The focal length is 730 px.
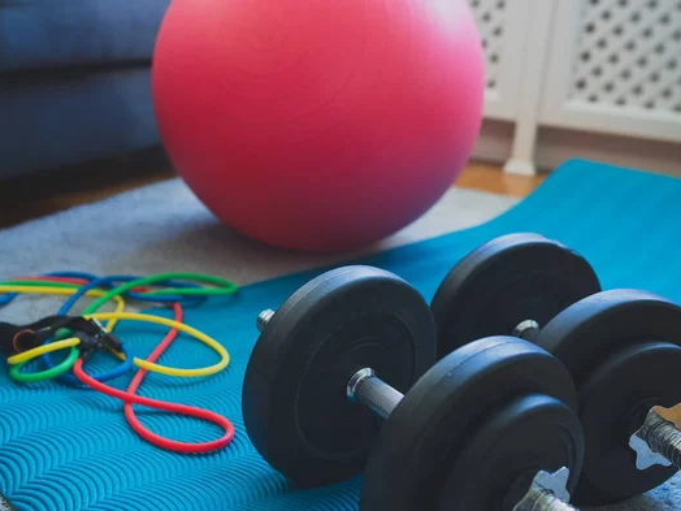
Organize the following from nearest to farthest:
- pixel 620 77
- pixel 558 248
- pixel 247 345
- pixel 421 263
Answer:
pixel 558 248
pixel 247 345
pixel 421 263
pixel 620 77

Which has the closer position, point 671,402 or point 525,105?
point 671,402

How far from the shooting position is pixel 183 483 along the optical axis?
779 mm

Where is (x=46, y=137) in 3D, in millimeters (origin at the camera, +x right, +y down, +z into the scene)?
(-621, -249, 1535)

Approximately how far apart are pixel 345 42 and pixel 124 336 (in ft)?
1.85

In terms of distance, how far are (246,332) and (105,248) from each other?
48 centimetres

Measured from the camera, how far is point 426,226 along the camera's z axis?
64.7 inches

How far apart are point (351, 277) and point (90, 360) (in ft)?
1.62

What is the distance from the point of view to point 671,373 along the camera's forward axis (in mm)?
712

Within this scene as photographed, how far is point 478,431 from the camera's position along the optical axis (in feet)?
1.89

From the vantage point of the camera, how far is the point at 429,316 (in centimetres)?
77

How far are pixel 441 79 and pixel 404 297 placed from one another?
1.96 feet

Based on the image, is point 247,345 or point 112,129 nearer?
point 247,345

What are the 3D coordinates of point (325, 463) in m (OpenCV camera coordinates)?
(-0.02, 0.21, 0.76)

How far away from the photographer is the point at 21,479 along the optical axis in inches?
30.2

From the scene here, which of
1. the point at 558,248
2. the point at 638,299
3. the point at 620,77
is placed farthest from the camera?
the point at 620,77

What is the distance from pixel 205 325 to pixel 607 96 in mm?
1503

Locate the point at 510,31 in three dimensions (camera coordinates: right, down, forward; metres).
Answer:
(0.51, -0.68, 2.23)

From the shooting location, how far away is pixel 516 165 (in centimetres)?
227

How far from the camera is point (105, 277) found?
1279 mm

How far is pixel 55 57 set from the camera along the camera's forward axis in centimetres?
147

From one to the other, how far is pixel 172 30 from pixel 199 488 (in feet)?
2.67

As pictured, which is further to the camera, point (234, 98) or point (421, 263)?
point (421, 263)
